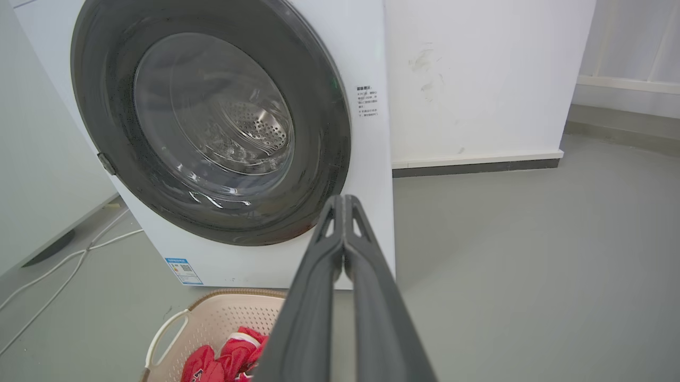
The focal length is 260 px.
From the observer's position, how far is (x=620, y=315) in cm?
53.7

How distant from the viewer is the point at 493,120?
967mm

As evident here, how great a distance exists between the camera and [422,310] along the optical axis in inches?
24.88

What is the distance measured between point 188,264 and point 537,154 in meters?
1.27

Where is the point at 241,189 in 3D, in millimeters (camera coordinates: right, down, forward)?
(-207, 3, 565)

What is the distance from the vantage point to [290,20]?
321 millimetres

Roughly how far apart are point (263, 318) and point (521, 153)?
1.08m

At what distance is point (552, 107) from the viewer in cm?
91.8

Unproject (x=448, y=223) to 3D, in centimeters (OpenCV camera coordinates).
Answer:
(36.8, 11.9, 87.0)

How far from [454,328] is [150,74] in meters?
0.80

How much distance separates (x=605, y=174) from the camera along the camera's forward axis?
0.94m

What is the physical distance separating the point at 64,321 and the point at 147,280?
0.25m

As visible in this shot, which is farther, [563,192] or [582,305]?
[563,192]

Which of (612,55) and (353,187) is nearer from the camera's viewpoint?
(353,187)

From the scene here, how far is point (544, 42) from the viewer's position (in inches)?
32.15

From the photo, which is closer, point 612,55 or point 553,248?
point 553,248

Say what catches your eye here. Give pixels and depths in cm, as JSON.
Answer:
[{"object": "door", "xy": [105, 69], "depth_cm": 41.5}]

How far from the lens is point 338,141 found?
0.40 m
